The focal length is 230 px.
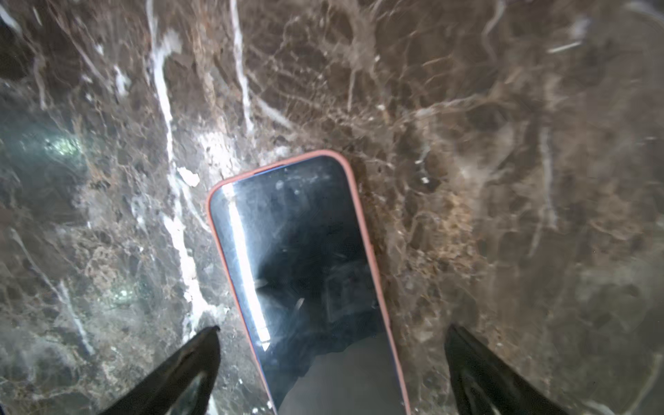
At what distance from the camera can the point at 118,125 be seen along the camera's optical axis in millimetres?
120

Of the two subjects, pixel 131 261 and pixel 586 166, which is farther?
pixel 131 261

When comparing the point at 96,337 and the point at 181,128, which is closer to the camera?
the point at 181,128

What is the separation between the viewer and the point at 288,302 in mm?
121

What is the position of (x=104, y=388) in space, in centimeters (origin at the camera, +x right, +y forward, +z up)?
(-14.7, 14.8, -10.9)

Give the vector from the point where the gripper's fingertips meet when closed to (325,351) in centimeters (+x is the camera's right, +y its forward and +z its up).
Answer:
(-0.2, 2.9, -2.2)

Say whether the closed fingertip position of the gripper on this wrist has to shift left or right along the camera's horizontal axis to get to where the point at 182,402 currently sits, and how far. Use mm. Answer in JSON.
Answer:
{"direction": "left", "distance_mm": 50}

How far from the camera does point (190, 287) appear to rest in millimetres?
133

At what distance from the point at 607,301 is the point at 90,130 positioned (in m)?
0.283

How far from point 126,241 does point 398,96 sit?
16.4 centimetres

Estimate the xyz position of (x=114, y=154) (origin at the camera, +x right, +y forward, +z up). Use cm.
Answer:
(-11.5, 12.2, 2.6)

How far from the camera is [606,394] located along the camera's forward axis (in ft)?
0.425

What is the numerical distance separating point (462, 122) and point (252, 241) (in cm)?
11.5

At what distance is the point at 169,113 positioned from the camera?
117 millimetres

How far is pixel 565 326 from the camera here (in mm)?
125

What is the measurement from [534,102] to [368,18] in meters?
0.085

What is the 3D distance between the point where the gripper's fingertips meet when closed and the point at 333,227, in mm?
44

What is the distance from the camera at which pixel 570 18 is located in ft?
0.333

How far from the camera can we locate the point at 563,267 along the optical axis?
0.392 ft

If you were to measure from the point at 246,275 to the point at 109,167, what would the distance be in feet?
0.300

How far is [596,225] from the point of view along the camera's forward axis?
0.378 feet

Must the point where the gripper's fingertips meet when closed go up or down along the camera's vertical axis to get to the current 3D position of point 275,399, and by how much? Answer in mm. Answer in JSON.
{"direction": "down", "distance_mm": 52}

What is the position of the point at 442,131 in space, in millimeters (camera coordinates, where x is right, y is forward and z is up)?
(53, 112, 33)

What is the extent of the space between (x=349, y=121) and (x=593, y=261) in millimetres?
141

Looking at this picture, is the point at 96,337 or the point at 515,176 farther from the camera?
the point at 96,337
